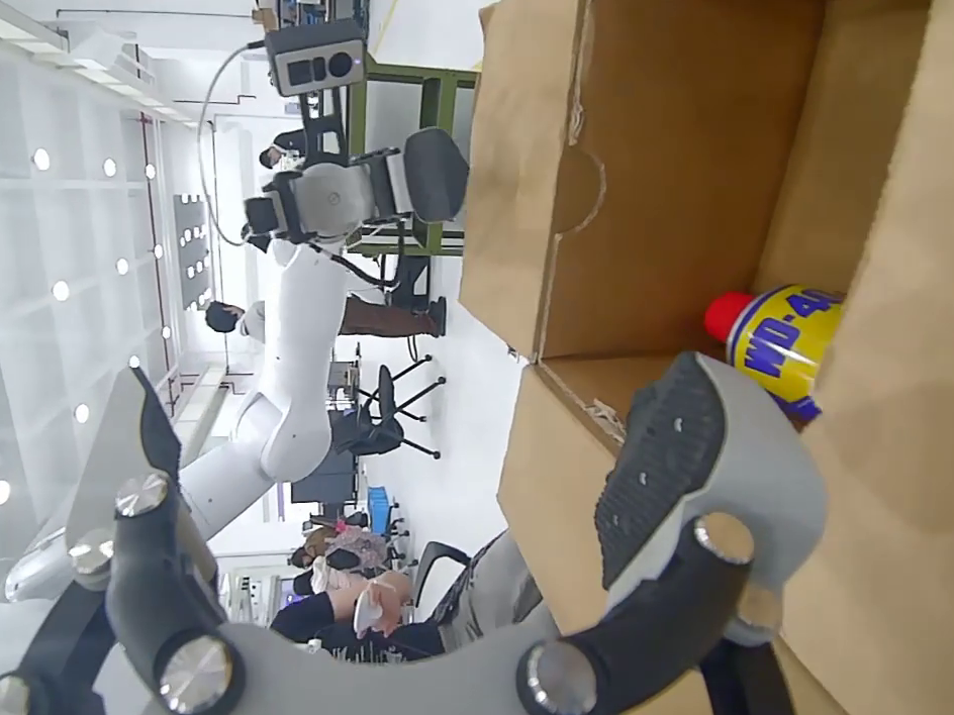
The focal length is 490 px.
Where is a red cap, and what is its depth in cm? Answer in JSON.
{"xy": [730, 306], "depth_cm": 27.7}
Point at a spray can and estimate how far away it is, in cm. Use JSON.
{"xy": [775, 335], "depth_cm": 23.7}
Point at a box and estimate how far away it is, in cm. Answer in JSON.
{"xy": [797, 62], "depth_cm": 25.6}
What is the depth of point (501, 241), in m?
0.348
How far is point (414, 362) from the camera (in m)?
3.824
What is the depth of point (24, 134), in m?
4.820
